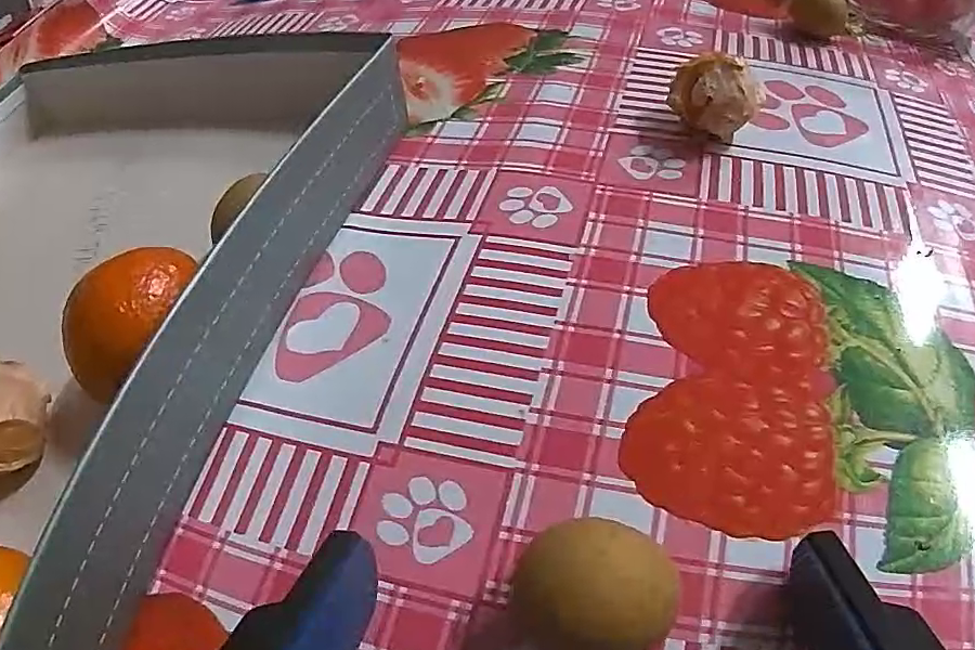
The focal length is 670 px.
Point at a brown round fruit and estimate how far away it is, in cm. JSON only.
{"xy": [596, 588], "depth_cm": 9.7}
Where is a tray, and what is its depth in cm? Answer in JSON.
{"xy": [102, 153], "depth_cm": 20.5}
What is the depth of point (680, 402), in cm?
14.4
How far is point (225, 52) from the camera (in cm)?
19.2
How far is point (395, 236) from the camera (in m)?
0.177
